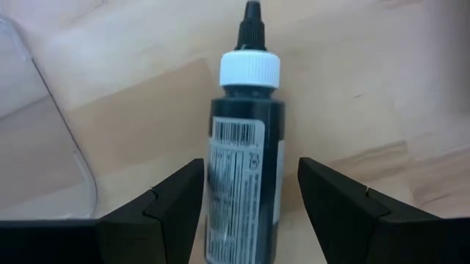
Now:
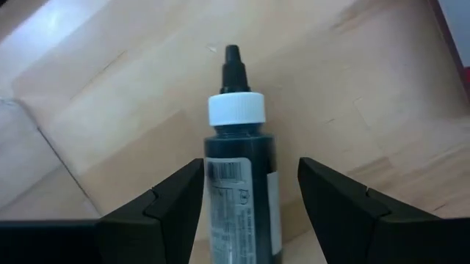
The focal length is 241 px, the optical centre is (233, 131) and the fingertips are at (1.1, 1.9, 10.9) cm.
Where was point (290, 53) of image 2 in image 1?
[325, 20]
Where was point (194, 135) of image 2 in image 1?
[209, 88]
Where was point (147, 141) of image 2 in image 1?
[155, 87]
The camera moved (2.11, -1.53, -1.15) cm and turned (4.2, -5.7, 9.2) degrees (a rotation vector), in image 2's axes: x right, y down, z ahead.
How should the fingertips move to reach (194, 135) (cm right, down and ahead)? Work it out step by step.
In image 1: (209, 88)
Lens distortion: small
Corrected for the turn = (209, 88) rotated by (-4.2, 5.7, -9.2) degrees = (228, 109)
Disparity in x = 228 - 194 = 34 px
Pixels from centre = 228 - 233 = -5 px
Depth = (focal length * move right - pixels from centre * move ahead) / disparity = (241 * 2.11 - (-5) * (-1.15)) / 34 = (508.51 - 5.75) / 34 = 502.76 / 34 = 14.8 cm
Right of the camera = (x - centre x) * depth / focal length = (194 - 233) * 14.8 / 241 = -2.4 cm
Down from the camera = (y - centre y) * depth / focal length = (135 - 131) * 14.8 / 241 = 0.2 cm
From the fingertips = (right, down, depth) - fingertips = (-2.4, 0.2, 14.8) - (1.1, 1.9, 10.9) = (-3.5, -1.7, 3.9) cm
Would the fingertips close on that exact spot? no
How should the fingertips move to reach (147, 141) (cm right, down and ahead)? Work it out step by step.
In image 1: (155, 87)
Lens distortion: small
Corrected for the turn = (155, 87) rotated by (-4.2, 5.7, -9.2) degrees = (177, 117)
Disparity in x = 177 - 147 = 30 px
Pixels from centre = 177 - 233 = -56 px
Depth = (focal length * move right - pixels from centre * move ahead) / disparity = (241 * 2.11 - (-56) * (-1.15)) / 30 = (508.51 - 64.4) / 30 = 444.11 / 30 = 14.8 cm
Right of the camera = (x - centre x) * depth / focal length = (147 - 233) * 14.8 / 241 = -5.3 cm
Down from the camera = (y - centre y) * depth / focal length = (141 - 131) * 14.8 / 241 = 0.6 cm
From the fingertips = (right, down, depth) - fingertips = (-5.3, 0.6, 14.8) - (1.1, 1.9, 10.9) = (-6.4, -1.3, 3.9) cm
Would the fingertips close on that exact spot? no
